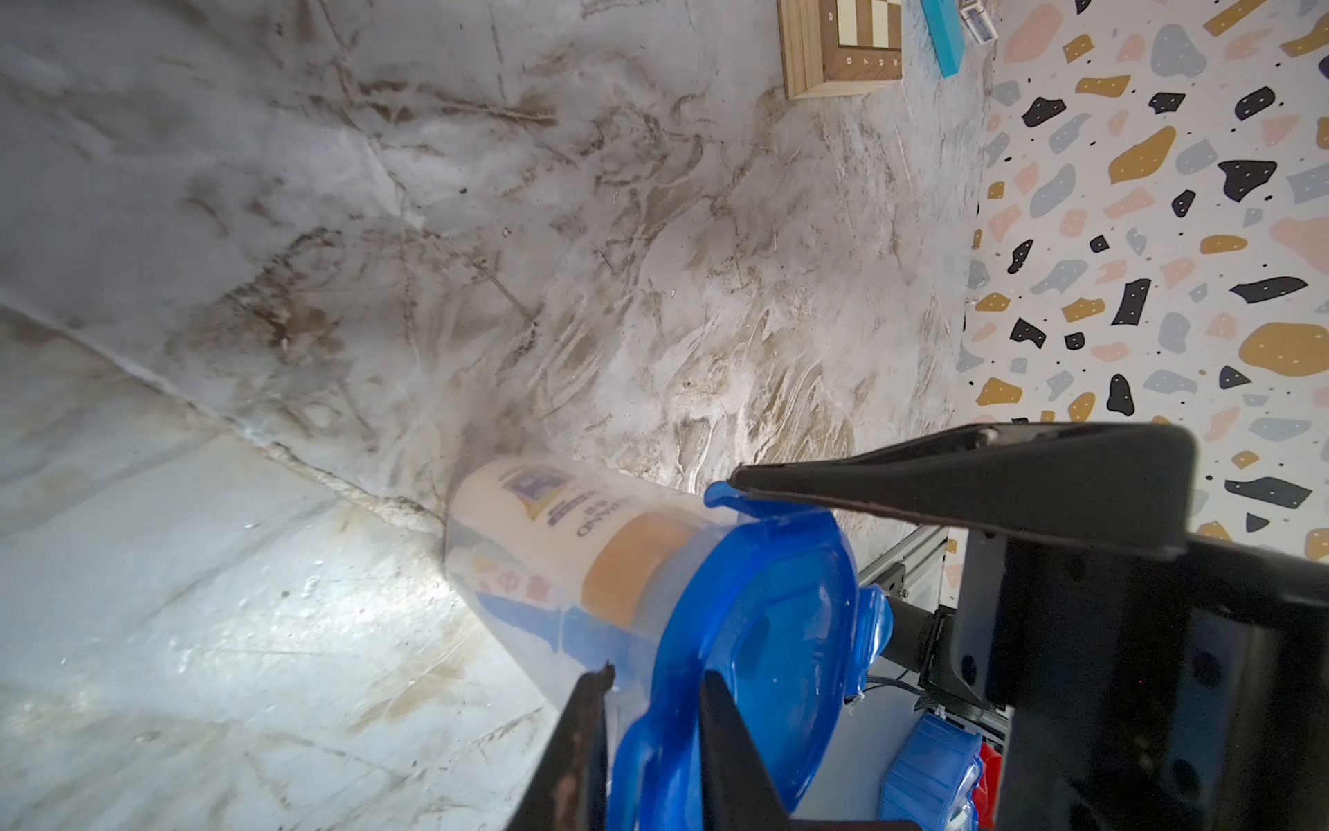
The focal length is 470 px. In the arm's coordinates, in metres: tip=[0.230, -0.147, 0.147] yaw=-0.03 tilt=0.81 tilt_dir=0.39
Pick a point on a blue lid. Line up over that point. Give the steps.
Blue lid: pixel (763, 632)
Spot straight below the gripper: (658, 696)
Error right in the picture ≈ 0.033 m
Error up in the picture ≈ 0.001 m
Picture right, in the arm's axes = (cos(yaw), sin(yaw)) = (cos(-0.03), sin(-0.03)) = (1.000, -0.030)
Picture up, in the arm's axes = (-sin(yaw), cos(yaw)) = (0.030, 1.000)
Move = error right · picture right + error up · picture up = 0.033 · (1.000, -0.030) + 0.001 · (0.030, 1.000) = (0.033, 0.000) m
Goal = tip + move = (0.230, -0.147) + (0.033, 0.000) = (0.263, -0.147) m
Distance to move = √(0.033² + 0.000²) = 0.033 m
Lined up to begin with (within 0.02 m)? 0.033 ≥ 0.02, so no
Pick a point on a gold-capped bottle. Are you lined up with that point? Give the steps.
Gold-capped bottle: pixel (575, 519)
Spot straight below the gripper: (658, 696)
Error right in the picture ≈ 0.016 m (measured parallel to the ground, though from here the point appears left of the landing spot)
Error up in the picture ≈ 0.018 m
Picture right, in the arm's axes = (cos(yaw), sin(yaw)) = (cos(-0.03), sin(-0.03)) = (1.000, -0.030)
Picture up, in the arm's axes = (-sin(yaw), cos(yaw)) = (0.030, 1.000)
Move = error right · picture right + error up · picture up = 0.016 · (1.000, -0.030) + 0.018 · (0.030, 1.000) = (0.017, 0.018) m
Goal = tip + move = (0.230, -0.147) + (0.017, 0.018) = (0.247, -0.129) m
Distance to move = √(0.017² + 0.018²) = 0.025 m
Lined up (within 0.02 m)? 0.025 ≥ 0.02, so no
